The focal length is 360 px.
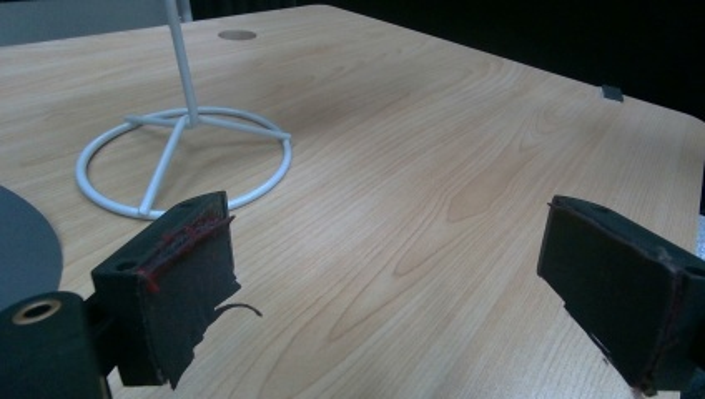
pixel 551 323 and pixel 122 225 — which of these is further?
pixel 122 225

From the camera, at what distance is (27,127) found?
0.872ft

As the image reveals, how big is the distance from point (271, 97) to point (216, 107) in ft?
0.181

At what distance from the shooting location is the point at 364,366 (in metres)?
0.150

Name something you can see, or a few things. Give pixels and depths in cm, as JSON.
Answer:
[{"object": "grey cap", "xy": [20, 241], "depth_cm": 16.9}]

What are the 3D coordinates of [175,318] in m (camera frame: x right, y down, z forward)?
(-0.034, 0.023, 0.070)

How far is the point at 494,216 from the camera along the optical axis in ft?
0.767

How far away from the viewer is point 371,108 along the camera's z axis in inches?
13.46

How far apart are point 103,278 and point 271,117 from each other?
265 millimetres

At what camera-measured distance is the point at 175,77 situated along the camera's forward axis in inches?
14.08

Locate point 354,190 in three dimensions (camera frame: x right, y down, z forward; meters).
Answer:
(0.001, -0.007, 0.241)

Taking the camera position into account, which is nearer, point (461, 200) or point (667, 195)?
point (461, 200)

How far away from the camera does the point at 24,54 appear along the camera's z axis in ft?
1.213

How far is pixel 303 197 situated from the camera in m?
0.231

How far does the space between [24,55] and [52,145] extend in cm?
20.0

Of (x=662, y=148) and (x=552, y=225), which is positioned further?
(x=662, y=148)

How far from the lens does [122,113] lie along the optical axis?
292 millimetres

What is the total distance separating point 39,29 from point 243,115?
60.82 inches
